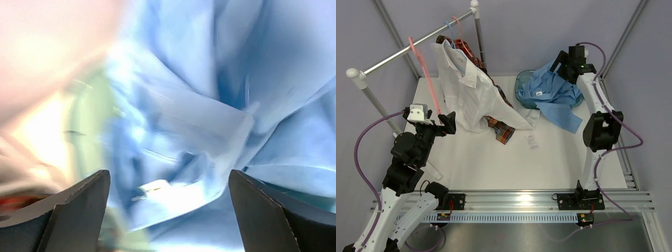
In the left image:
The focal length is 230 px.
what's the forward distance to the teal container at (89, 141) from the fingertips along the gripper's pointing direction
No need to be exact.
Answer: 15 centimetres.
Within 4.5 centimetres, is the end effector aimed at the light blue shirt at (215, 135)? (Y/N)
Answer: N.
Robot, how far forward along the tool axis is the light blue shirt at (215, 135) from your fingertips? No need to be exact.
Answer: 8 centimetres.
Would you say the teal container at (89, 141) is left or right of the gripper?
Answer: Left.
